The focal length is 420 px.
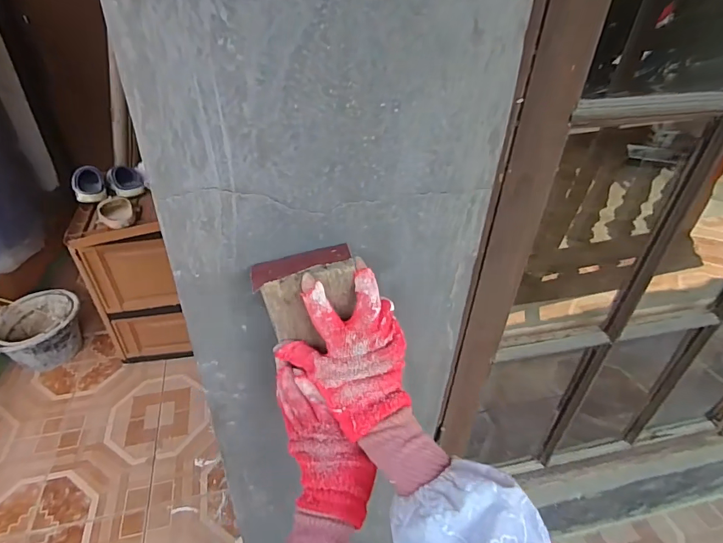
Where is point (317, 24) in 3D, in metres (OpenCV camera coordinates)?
(-0.034, -0.188, 0.316)

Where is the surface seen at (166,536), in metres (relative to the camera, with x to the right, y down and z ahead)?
(-0.517, 0.697, 1.061)

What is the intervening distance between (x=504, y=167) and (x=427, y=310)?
18.1cm

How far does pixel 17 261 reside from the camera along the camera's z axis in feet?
5.02

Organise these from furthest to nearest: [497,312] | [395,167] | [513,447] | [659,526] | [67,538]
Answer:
[513,447] > [659,526] > [67,538] > [497,312] > [395,167]

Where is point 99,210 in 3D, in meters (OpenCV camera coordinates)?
(-0.795, -0.184, 1.201)

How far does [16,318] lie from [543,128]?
1.81 metres

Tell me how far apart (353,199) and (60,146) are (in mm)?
2217

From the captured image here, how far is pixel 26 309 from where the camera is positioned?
148.0 cm

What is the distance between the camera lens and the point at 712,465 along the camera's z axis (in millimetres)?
1163

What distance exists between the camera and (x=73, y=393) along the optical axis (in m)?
1.38

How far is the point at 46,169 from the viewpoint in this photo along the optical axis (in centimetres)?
204.0

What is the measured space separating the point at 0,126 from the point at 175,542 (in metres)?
1.56

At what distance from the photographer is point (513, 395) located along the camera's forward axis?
171.9 centimetres

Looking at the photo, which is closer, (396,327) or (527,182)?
(396,327)

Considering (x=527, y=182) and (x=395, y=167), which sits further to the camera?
(x=527, y=182)

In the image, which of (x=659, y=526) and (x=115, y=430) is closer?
(x=659, y=526)

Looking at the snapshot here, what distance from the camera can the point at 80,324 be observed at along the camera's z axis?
1.62 meters

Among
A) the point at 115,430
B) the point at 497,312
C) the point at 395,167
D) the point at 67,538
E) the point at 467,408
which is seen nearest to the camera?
the point at 395,167

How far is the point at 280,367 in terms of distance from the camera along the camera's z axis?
17.01 inches

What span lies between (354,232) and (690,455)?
1207mm

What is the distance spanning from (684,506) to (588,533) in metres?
0.27

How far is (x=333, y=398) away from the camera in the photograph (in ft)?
1.29
